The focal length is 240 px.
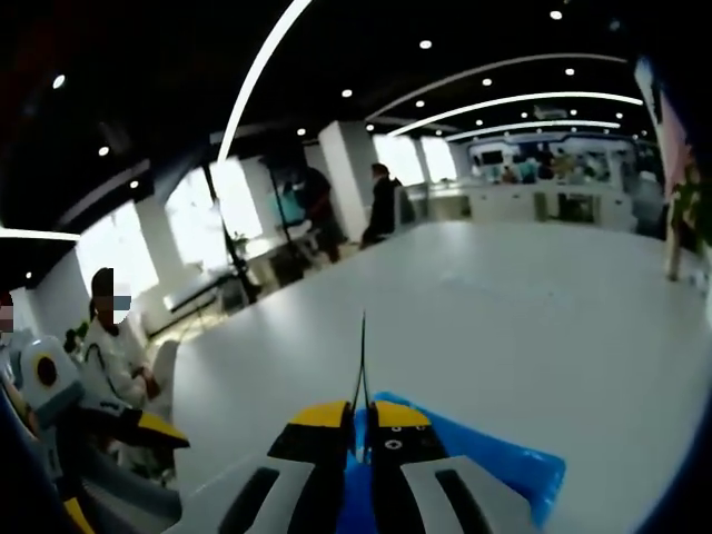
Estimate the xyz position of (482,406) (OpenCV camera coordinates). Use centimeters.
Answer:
(12.5, 12.2, 19.2)

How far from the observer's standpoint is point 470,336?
0.980ft

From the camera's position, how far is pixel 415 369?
0.275 metres

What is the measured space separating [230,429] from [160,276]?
403.9 cm

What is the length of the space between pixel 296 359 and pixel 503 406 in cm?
30.3

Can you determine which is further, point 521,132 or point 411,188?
point 521,132

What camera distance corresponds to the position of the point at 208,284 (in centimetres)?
64.2

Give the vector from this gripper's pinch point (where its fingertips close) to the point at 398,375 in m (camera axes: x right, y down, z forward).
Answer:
(0.046, 0.049, 0.150)

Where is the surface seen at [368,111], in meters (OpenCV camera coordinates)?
(0.179, -2.957, 3.220)

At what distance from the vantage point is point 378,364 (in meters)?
0.304

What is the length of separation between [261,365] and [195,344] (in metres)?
0.310

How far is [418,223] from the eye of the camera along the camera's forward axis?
67.01 inches

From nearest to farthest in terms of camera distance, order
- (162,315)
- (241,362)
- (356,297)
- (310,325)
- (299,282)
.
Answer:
(241,362) → (310,325) → (356,297) → (299,282) → (162,315)

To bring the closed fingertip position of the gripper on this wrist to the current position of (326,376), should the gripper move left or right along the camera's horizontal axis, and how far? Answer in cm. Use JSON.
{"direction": "left", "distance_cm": 4.8}

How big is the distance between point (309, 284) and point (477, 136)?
5.750 meters

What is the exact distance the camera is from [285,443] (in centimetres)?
6.2

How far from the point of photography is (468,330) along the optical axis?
0.310 metres

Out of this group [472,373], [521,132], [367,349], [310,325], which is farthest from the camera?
[521,132]

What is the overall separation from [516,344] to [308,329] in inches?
14.08

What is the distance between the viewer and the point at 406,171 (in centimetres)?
453.9

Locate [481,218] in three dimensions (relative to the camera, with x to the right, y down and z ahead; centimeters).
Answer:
(130.3, -71.3, 219.5)

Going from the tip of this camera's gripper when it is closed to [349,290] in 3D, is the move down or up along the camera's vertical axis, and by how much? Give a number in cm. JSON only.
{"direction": "up", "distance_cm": 4.9}

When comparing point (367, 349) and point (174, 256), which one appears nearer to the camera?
point (367, 349)

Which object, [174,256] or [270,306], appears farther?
[174,256]

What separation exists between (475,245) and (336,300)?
0.439 m

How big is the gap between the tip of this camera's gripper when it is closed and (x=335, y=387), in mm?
175

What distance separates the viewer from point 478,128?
4057 mm
